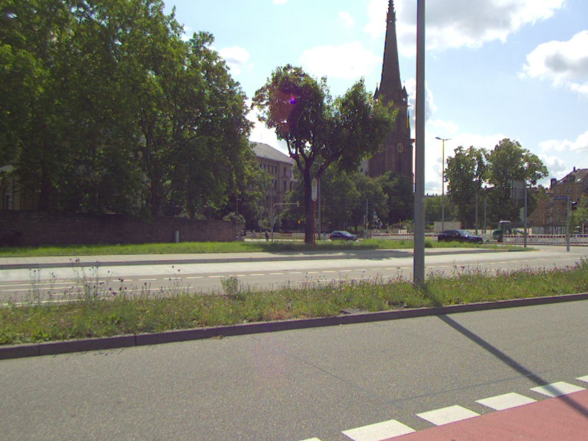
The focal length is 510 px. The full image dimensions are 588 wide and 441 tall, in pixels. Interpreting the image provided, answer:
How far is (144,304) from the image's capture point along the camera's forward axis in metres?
7.16

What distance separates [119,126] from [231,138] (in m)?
14.1

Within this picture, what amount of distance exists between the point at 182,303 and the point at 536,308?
599cm

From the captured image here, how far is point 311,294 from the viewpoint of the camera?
27.8 feet

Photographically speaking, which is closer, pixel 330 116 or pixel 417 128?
pixel 417 128

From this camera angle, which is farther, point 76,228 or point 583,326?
point 76,228

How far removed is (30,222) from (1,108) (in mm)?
7395

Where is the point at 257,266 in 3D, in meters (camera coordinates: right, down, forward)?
(-1.30, 1.56, 18.24)

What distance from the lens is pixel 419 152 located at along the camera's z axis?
31.8 feet

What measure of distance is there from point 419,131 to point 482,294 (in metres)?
3.09

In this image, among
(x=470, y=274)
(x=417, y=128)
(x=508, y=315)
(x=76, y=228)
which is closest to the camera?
(x=508, y=315)

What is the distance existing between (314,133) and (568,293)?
71.0 feet

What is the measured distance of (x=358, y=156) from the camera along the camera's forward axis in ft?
109

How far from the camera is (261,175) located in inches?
3036

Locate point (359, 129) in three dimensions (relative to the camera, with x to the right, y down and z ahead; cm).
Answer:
(393, -523, 3073)

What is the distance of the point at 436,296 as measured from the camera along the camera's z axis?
872 centimetres

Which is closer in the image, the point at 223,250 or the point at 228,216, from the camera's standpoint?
the point at 223,250

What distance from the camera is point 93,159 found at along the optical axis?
37261 mm

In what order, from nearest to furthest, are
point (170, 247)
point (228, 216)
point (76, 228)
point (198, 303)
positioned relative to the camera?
1. point (198, 303)
2. point (170, 247)
3. point (76, 228)
4. point (228, 216)

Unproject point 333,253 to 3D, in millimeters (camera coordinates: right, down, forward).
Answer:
(1831, 1474, 23468)

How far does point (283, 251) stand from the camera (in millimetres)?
22439

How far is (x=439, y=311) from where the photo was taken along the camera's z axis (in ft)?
26.8

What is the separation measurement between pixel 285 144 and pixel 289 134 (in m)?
1.30
